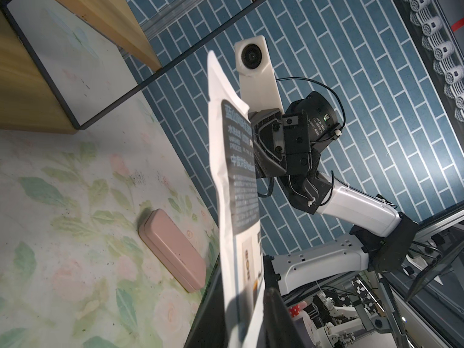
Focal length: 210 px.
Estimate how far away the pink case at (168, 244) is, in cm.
37.9
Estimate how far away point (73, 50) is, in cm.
44.3
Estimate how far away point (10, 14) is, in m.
0.33
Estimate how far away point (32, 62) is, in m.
0.31
